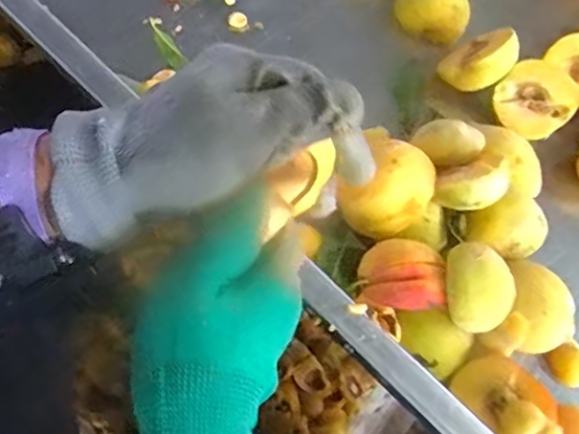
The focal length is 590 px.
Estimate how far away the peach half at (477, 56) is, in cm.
46.7
